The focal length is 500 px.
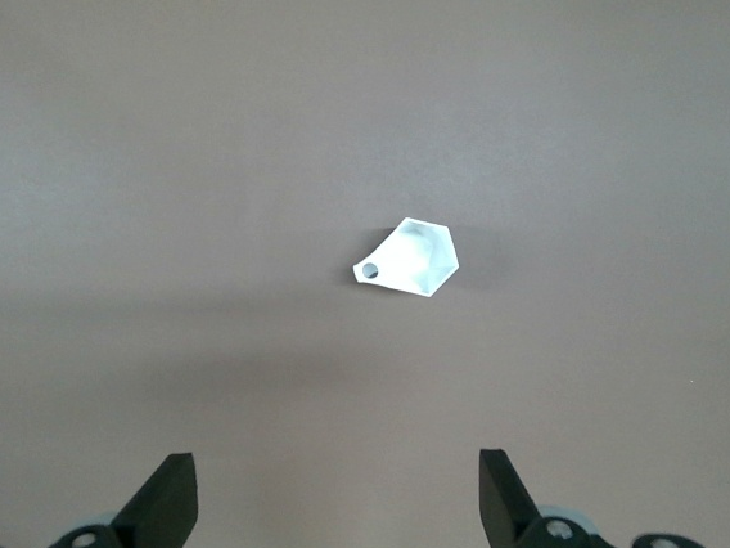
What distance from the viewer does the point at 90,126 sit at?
618mm

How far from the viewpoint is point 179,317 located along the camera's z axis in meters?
0.643

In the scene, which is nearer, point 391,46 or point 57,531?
point 391,46

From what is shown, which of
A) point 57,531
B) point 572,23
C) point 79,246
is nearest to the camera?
point 572,23

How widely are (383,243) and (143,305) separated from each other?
1.057 feet

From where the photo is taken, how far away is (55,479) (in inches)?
26.48

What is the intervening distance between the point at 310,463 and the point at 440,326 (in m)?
0.254

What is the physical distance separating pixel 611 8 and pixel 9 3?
720mm

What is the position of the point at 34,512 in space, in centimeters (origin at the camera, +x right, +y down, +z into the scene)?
(-45.5, 32.8, 67.9)

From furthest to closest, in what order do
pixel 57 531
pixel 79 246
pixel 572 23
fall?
pixel 57 531
pixel 79 246
pixel 572 23

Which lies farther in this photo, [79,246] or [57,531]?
[57,531]

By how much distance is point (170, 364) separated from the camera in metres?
0.651

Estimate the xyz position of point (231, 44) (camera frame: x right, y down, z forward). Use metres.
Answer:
(-0.160, -0.277, 0.602)

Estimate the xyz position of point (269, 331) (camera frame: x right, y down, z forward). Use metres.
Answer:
(-0.123, 0.074, 0.643)

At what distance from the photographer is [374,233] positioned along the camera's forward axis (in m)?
0.625

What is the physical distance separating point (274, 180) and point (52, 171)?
28.1cm

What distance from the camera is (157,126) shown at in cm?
61.5

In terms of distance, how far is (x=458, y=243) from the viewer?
2.046 feet

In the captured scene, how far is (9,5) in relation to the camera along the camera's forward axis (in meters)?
0.604

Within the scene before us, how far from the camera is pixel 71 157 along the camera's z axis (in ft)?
2.042

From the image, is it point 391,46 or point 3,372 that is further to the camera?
point 3,372

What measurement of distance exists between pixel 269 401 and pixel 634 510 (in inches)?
20.19

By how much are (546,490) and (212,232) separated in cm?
55.6
